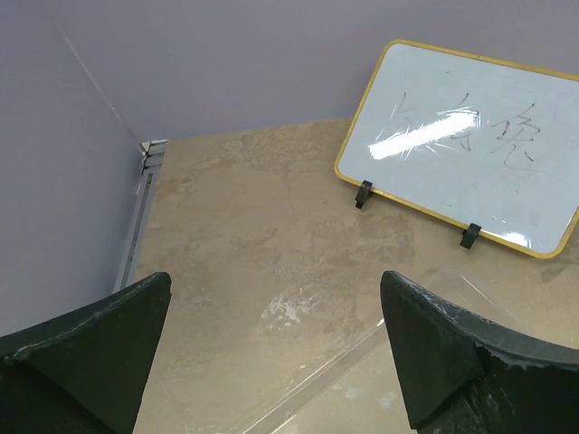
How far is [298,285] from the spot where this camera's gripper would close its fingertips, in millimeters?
313

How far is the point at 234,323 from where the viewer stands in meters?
0.438

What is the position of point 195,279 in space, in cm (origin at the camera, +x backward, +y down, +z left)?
(-48.0, 8.2, 13.4)

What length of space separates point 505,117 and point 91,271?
1.921 ft

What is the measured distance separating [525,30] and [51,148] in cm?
69.4

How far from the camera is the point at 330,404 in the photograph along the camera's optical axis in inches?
14.66

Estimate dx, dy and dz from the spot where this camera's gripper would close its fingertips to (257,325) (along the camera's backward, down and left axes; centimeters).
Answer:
(-28.5, 10.5, 3.7)

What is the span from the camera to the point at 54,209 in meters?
0.442

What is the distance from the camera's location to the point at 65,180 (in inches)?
18.36

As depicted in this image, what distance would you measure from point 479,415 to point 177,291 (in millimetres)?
450

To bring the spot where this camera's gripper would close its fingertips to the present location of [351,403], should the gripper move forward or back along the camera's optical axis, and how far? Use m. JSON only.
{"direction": "forward", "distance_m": 0.222}

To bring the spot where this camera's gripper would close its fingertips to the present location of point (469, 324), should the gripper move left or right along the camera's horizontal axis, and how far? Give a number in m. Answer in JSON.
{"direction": "right", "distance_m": 0.053}

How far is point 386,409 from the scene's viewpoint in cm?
36.3

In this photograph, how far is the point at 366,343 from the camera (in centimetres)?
40.2

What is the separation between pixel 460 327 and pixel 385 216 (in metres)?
0.422

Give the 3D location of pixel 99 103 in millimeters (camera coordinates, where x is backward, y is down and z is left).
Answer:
(-566, -189, 315)

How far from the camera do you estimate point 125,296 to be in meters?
0.110

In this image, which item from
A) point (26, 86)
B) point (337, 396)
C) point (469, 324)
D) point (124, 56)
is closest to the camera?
point (469, 324)

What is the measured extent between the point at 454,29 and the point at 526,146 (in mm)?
223

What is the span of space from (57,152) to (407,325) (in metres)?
0.504

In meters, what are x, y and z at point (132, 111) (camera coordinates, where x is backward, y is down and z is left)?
(-0.614, -0.191, 0.284)

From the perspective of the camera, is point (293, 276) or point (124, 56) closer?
point (293, 276)

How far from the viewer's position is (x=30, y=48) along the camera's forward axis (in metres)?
0.433

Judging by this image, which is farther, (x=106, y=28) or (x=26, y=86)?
(x=106, y=28)

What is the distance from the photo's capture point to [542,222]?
1.342 ft

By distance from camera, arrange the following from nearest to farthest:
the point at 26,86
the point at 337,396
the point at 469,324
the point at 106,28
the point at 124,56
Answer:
1. the point at 469,324
2. the point at 337,396
3. the point at 26,86
4. the point at 106,28
5. the point at 124,56
